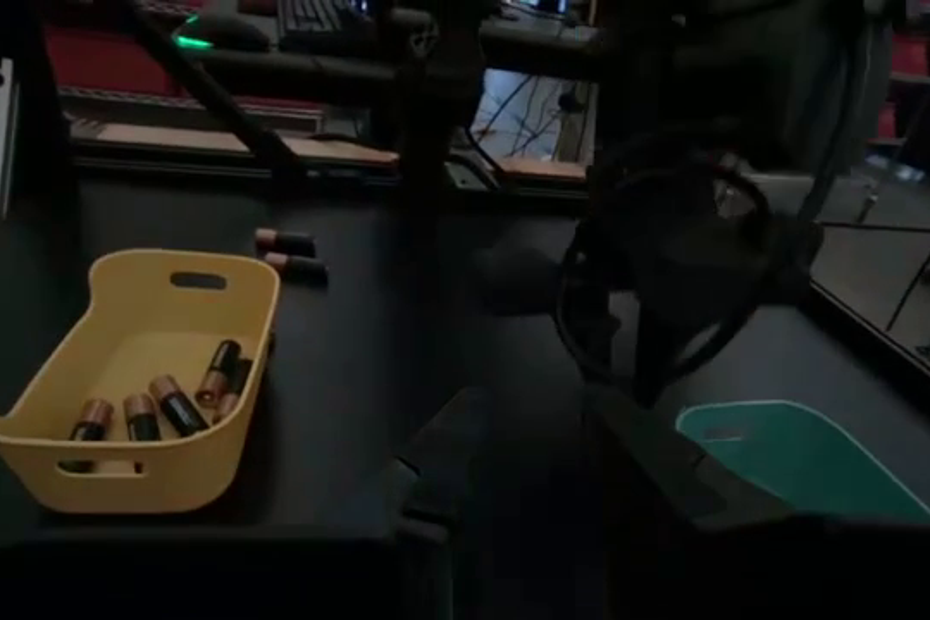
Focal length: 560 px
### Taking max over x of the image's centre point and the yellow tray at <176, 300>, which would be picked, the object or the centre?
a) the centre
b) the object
a) the centre

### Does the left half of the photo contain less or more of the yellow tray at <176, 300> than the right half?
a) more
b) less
a) more

